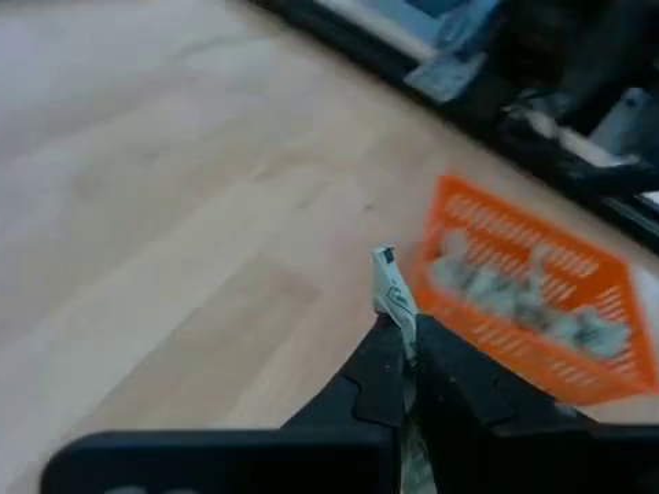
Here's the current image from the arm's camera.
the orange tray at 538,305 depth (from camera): 29 cm
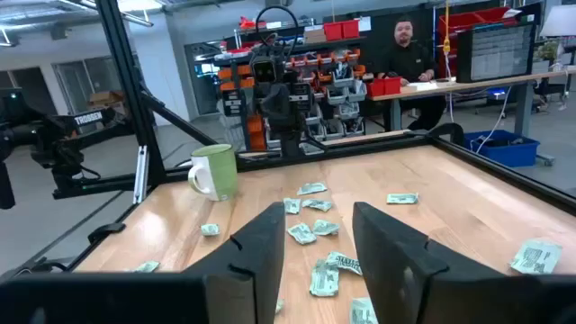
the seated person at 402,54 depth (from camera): 245 cm
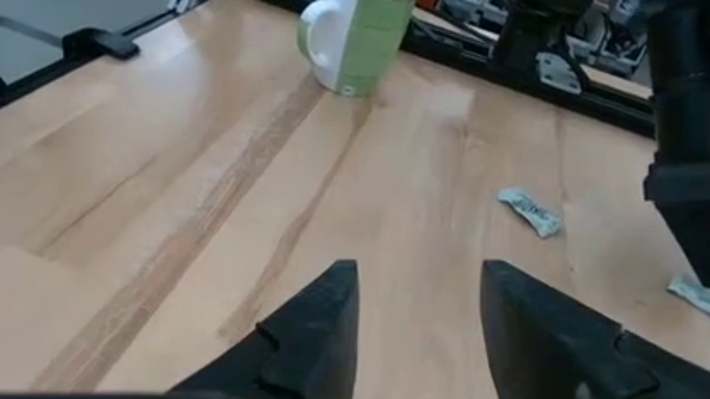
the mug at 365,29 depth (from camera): 48 cm
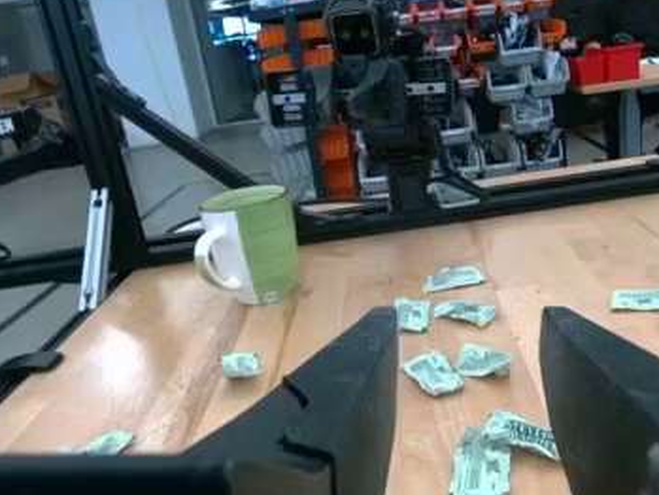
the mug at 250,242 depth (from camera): 58 cm
